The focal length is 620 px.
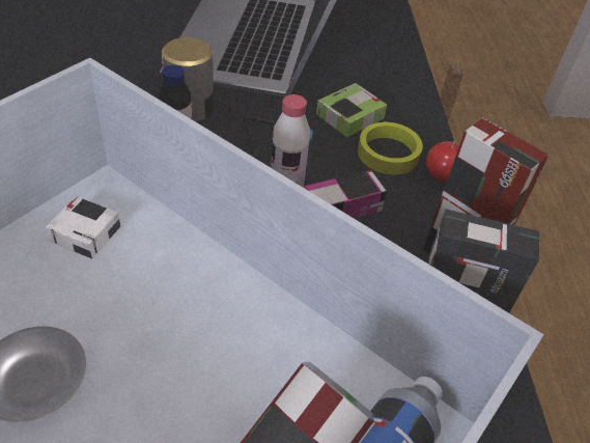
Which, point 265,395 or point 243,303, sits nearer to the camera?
point 265,395

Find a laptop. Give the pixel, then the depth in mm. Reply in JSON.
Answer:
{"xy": [262, 33], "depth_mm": 1136}

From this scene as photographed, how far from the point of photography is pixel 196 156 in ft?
2.357

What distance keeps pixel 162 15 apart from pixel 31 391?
2.575 feet

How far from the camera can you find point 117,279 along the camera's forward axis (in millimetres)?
746

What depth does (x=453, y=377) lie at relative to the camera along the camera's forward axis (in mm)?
637

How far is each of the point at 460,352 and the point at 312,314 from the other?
0.620 feet

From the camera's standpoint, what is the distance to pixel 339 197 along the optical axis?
820 millimetres

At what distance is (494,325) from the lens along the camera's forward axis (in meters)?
0.558

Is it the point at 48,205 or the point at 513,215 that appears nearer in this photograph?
the point at 513,215

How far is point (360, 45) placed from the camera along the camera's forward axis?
1.159 m

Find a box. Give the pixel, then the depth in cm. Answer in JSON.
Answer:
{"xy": [350, 109], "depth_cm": 97.2}

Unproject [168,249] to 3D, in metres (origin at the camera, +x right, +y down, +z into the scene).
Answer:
(-0.159, 0.035, 0.784)

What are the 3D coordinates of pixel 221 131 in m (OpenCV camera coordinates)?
(-0.113, -0.139, 0.956)

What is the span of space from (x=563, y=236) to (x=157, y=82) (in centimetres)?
141.2

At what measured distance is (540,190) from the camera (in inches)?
81.30

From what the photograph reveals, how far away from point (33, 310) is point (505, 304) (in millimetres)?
516

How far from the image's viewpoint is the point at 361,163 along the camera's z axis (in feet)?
3.051

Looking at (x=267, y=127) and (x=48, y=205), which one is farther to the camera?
(x=267, y=127)
